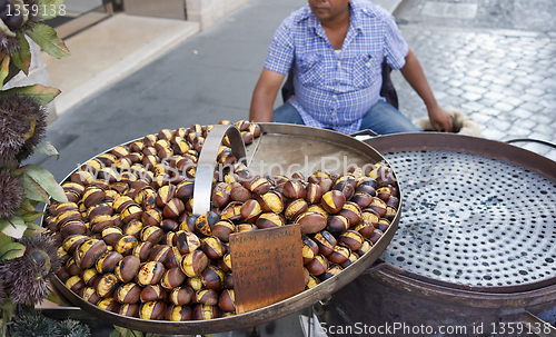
End to end, the pile of roasted chestnuts spans about 60.2 centimeters.
The estimated width of the green leaf @ (x=48, y=40) is 3.2 centimeters.
The cardboard price tag @ (x=266, y=266) and the metal handle on pan @ (x=210, y=161) sit about 19.7 centimeters from each other.
